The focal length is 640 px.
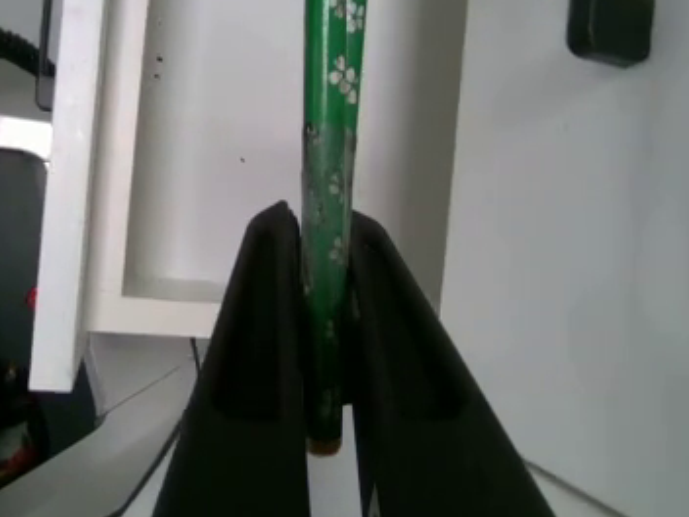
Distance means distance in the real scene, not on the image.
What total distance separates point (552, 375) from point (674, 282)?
0.059 m

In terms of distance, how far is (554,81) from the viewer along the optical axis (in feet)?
0.816

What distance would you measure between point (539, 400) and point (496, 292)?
0.049 m

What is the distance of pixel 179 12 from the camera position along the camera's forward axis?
0.436 meters

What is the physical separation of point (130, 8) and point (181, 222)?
175 mm

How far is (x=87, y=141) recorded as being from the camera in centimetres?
26.5

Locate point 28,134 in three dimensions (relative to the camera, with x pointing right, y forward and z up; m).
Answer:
(-0.275, 0.524, 0.108)

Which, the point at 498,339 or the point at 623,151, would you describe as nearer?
the point at 623,151

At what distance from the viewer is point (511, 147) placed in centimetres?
27.2

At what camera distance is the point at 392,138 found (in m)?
0.485

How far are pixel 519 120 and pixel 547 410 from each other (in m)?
0.114

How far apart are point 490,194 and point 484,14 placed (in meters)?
0.085

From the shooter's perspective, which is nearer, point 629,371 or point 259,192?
point 629,371

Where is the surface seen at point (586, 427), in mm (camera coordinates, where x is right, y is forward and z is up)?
(78, 219, -55)

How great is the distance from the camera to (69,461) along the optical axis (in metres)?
0.553

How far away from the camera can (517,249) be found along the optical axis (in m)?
0.262

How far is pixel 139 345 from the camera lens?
1.867ft

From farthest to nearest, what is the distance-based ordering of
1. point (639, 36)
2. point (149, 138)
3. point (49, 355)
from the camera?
point (149, 138), point (49, 355), point (639, 36)

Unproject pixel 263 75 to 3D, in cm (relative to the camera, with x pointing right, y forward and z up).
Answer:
(-5.9, 45.4, 13.2)

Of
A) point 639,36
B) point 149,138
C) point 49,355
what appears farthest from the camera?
point 149,138

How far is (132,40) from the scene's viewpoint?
0.300 metres

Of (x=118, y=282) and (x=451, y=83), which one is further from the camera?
(x=451, y=83)

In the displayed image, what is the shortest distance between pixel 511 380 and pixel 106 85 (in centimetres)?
22.4
